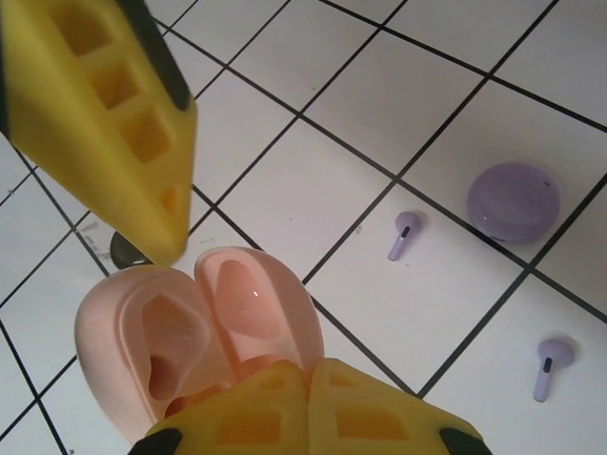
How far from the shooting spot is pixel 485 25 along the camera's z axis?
310 millimetres

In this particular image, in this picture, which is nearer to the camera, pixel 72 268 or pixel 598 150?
pixel 598 150

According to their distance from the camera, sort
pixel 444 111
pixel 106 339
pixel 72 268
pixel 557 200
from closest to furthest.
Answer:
1. pixel 106 339
2. pixel 557 200
3. pixel 444 111
4. pixel 72 268

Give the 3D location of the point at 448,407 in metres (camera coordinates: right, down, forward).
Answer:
(0.080, 0.100, 0.228)

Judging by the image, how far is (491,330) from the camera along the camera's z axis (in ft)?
0.773

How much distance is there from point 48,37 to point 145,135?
0.025 metres

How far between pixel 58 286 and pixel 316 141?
248mm

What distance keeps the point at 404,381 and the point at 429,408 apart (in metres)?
0.184

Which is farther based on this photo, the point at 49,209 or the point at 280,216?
the point at 49,209

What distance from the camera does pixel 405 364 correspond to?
243 millimetres

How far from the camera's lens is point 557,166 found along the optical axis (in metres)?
0.257

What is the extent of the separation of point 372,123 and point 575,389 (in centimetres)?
20.8

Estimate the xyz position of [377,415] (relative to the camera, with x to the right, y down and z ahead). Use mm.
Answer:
(13, 32, 70)

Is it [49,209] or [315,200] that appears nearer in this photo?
[315,200]

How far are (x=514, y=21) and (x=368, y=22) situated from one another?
111 millimetres

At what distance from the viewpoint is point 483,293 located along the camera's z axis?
9.61 inches

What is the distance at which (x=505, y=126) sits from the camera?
27.7cm

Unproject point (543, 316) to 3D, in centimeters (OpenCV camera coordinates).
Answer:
(13.4, 5.0, 23.0)

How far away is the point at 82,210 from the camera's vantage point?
1.217 ft

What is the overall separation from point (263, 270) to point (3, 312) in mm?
368

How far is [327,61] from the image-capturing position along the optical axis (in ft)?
1.132

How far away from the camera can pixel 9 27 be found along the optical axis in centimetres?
7.7

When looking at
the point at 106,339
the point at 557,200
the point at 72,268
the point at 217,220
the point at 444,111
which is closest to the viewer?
the point at 106,339
